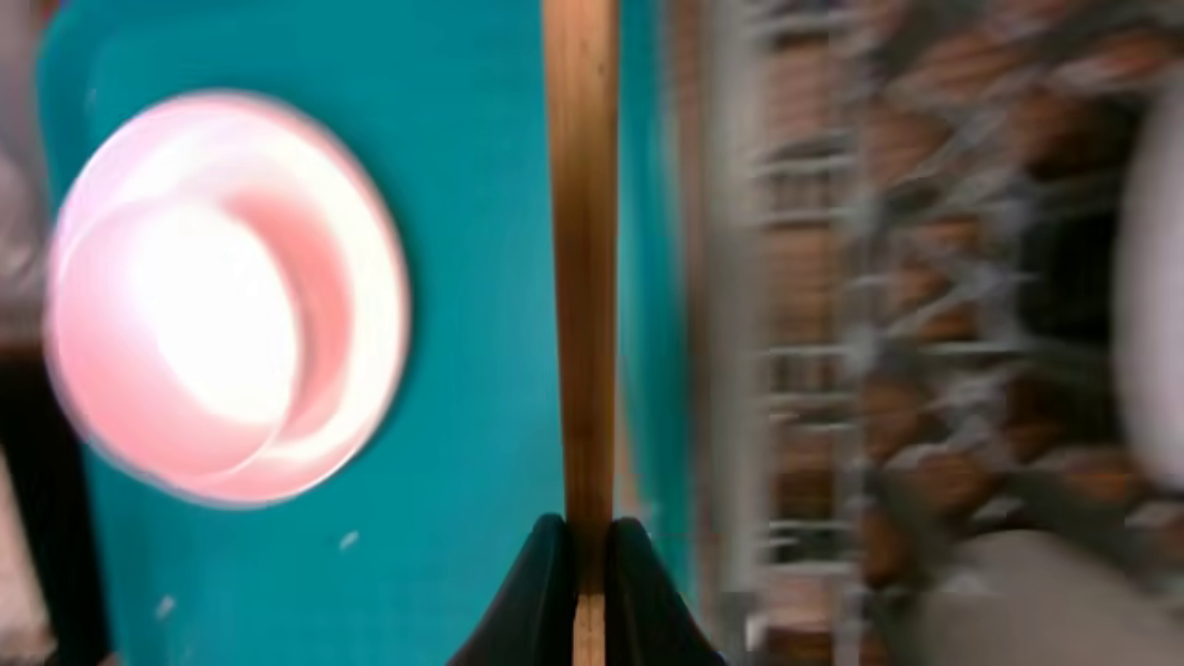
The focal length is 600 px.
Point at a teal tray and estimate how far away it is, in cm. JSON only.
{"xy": [463, 518], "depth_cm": 28.4}
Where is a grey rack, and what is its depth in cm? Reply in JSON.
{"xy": [888, 278], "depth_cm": 23.4}
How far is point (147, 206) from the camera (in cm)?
26.7
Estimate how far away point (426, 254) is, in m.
0.27
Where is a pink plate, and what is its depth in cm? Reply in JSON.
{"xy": [221, 295], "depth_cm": 27.5}
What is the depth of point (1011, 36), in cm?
21.3
